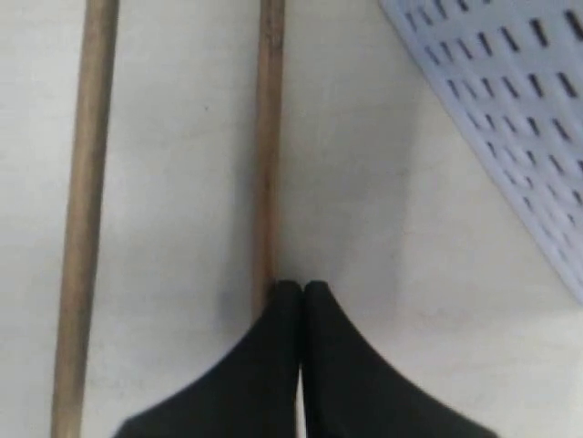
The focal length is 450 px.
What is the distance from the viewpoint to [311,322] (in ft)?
0.307

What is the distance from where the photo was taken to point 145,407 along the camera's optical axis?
4.78 inches

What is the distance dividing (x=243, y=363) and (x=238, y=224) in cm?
4.5

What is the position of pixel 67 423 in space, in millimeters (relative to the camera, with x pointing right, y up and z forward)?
(-58, -58, 118)

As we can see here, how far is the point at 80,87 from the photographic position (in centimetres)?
10.2

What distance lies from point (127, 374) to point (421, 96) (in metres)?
0.106

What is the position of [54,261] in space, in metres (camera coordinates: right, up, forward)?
(-0.057, -0.014, 0.109)

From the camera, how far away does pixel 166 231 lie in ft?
0.369

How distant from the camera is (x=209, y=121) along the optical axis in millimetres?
109

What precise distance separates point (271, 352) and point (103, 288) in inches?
2.15

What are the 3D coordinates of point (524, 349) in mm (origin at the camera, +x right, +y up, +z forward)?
(72, -45, 139)

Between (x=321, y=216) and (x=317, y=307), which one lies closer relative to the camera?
(x=317, y=307)

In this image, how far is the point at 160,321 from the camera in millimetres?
117

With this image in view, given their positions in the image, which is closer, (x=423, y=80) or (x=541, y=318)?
(x=423, y=80)

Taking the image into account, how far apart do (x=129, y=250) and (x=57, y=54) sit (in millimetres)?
48

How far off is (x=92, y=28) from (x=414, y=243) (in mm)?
96

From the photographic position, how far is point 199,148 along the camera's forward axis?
0.110 m

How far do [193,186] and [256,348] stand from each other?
46 mm

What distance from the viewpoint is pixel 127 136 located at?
4.19 inches

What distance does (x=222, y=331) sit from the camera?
0.396ft
